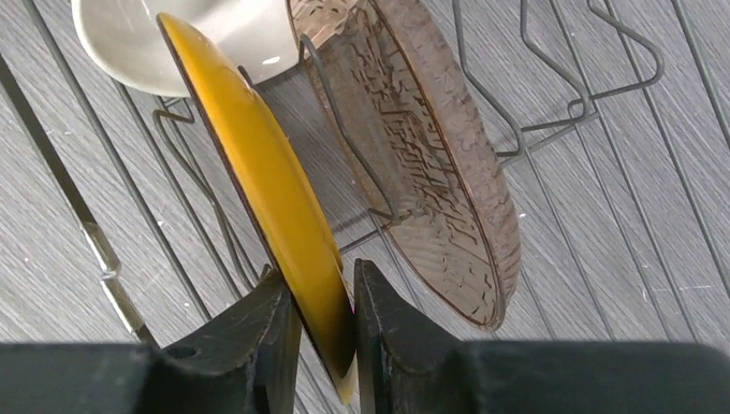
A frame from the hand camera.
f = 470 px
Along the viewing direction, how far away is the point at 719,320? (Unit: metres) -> 0.306 metres from the camera.
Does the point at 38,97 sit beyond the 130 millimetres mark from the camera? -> yes
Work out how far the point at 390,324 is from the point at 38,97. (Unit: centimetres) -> ~25.1 centimetres
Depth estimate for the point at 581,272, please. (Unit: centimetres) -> About 29.0 centimetres.
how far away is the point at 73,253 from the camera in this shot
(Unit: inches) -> About 9.8 inches from the camera.
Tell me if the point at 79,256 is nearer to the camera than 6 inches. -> no
